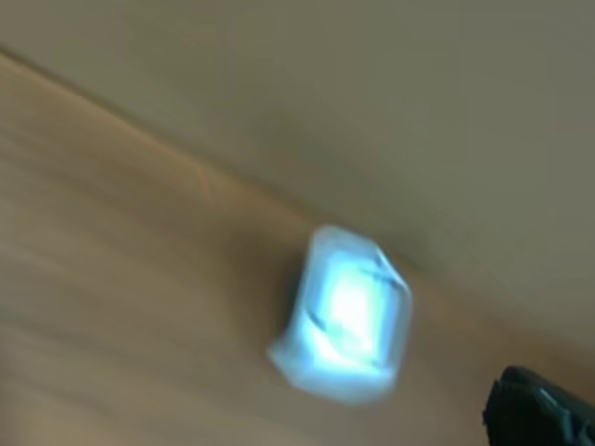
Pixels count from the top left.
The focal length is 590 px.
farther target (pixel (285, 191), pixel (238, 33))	pixel (285, 191)
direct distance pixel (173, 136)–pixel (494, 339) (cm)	46.2
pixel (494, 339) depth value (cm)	76.9
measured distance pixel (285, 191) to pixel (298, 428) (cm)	24.2
